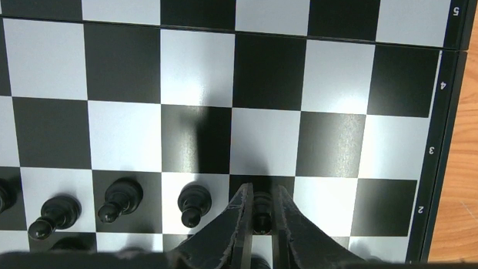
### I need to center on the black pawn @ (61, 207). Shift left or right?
Left.

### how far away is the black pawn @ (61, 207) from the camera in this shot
150 millimetres.

